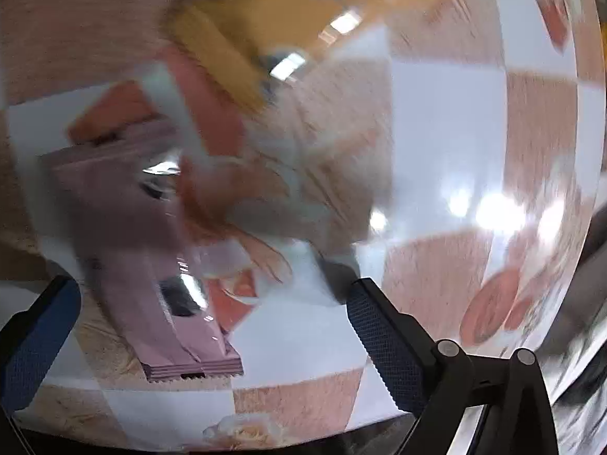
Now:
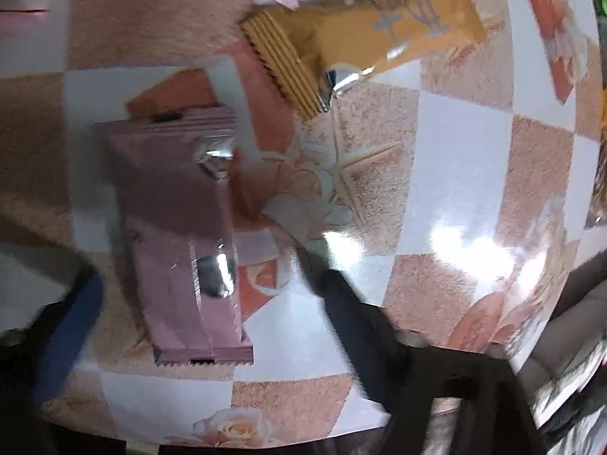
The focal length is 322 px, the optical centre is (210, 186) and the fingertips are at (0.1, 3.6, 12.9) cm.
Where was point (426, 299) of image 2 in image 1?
[429, 286]
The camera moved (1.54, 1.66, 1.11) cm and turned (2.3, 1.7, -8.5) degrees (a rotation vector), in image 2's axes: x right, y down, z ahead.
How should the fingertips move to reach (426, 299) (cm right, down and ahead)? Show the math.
Match in image 1: (429, 286)
Lens distortion: too large to triangulate
Depth by eye ≈ 13.2 cm
Right of the camera ≈ 11.2 cm
Down from the camera ≈ 5.9 cm
From the fingertips = (right, down, depth) - fingertips = (11.2, 5.9, 13.2) - (0.1, 3.6, 12.9) = (11.1, 2.3, 0.3) cm
Would the fingertips close on that exact spot? no
